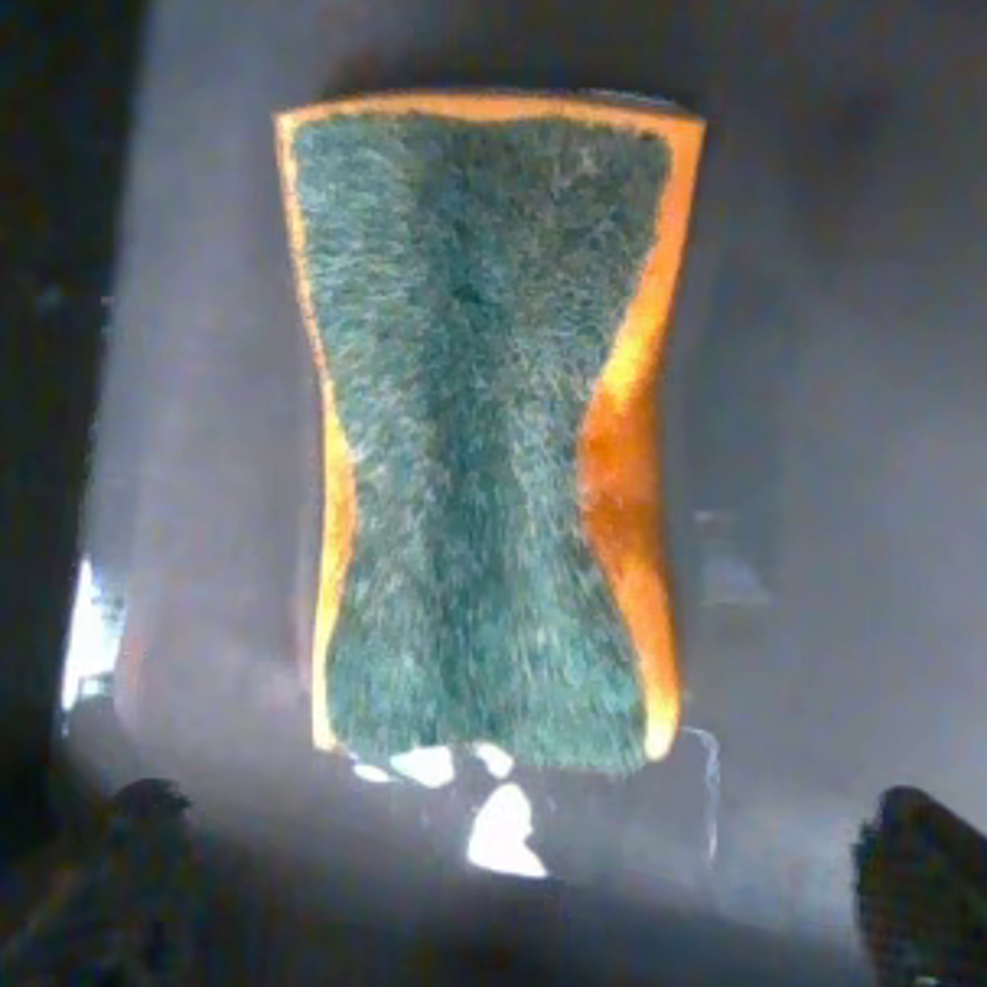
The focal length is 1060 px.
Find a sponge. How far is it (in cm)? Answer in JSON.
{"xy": [486, 206], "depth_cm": 13.1}
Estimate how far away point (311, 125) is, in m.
0.133
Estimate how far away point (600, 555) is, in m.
0.142
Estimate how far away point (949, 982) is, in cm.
7.8
